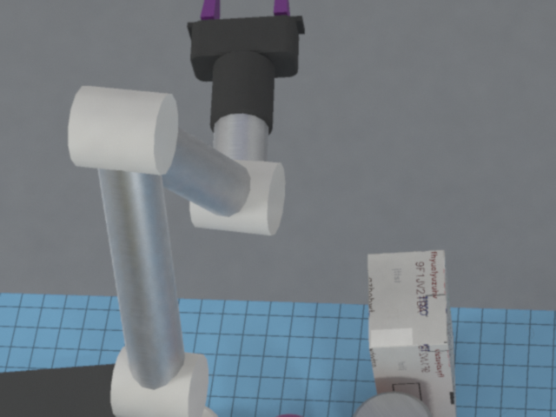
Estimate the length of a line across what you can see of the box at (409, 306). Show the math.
Physical size ~ 12.9 cm
Edge pixels: (407, 252), (413, 395)
Size in the image = sqrt((413 - 407)**2 + (395 - 252)**2) = 143 px
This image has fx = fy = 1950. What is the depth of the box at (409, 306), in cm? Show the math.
Depth = focal length * physical size / size in the image = 1950 * 12.9 / 143 = 175.9 cm
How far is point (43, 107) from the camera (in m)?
3.082
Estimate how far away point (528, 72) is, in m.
2.999
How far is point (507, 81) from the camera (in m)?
2.994
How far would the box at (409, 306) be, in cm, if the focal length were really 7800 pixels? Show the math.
Depth = focal length * physical size / size in the image = 7800 * 12.9 / 143 = 703.6 cm
